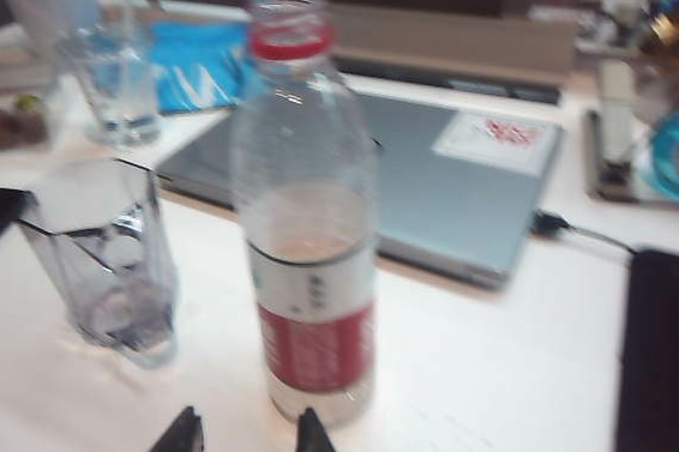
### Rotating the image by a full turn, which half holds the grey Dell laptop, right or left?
right

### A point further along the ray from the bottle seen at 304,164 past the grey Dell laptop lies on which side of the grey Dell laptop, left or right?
right

